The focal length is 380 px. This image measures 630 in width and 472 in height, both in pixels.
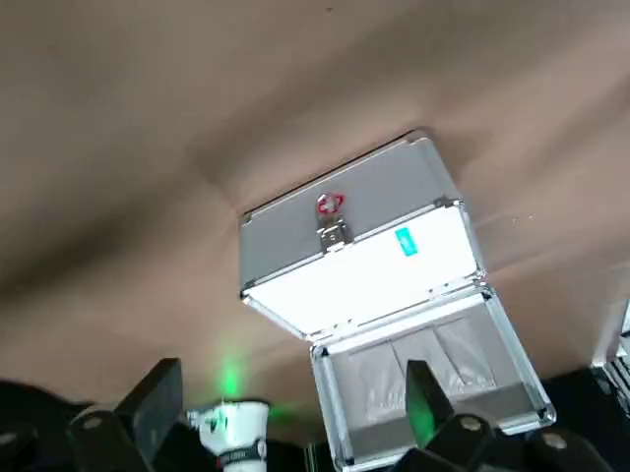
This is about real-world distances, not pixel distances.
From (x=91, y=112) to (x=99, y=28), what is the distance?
3.20 inches

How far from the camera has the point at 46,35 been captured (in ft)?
0.986

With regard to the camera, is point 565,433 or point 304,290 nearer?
point 565,433

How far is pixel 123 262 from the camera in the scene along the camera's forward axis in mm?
523

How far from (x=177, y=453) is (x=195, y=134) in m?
0.919

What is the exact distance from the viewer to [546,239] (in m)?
0.632

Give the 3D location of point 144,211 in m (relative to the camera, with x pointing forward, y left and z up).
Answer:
(0.457, 0.207, 0.036)

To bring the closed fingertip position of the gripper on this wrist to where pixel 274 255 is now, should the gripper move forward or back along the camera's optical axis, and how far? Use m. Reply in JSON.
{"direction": "forward", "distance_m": 0.259}

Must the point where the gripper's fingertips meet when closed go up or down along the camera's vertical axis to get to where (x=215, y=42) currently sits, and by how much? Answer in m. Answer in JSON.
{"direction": "up", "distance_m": 0.220}

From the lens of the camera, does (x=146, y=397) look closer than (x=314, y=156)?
Yes

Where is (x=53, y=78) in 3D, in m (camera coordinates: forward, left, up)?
(0.326, 0.226, 0.141)

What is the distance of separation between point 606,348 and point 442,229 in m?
1.135

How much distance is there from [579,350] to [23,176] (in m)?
1.360

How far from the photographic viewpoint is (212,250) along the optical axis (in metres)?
0.529

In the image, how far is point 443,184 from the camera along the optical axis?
360 mm

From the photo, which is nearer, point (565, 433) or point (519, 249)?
point (565, 433)

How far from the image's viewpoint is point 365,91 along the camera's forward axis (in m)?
0.379

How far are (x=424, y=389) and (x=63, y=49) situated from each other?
1.211ft

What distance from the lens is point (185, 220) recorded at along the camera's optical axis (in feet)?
1.568

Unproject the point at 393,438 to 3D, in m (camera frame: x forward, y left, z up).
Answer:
(0.458, -0.092, -0.238)

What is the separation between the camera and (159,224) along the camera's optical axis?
478 mm

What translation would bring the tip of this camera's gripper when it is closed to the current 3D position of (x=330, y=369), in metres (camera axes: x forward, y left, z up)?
(0.371, -0.027, -0.126)

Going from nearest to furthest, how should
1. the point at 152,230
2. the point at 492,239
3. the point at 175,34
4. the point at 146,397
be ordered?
1. the point at 146,397
2. the point at 175,34
3. the point at 152,230
4. the point at 492,239

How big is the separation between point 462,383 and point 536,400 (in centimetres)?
7.8

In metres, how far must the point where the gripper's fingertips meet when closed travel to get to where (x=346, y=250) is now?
0.227

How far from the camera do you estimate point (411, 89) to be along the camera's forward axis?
15.11 inches

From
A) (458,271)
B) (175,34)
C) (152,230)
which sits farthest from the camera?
(152,230)
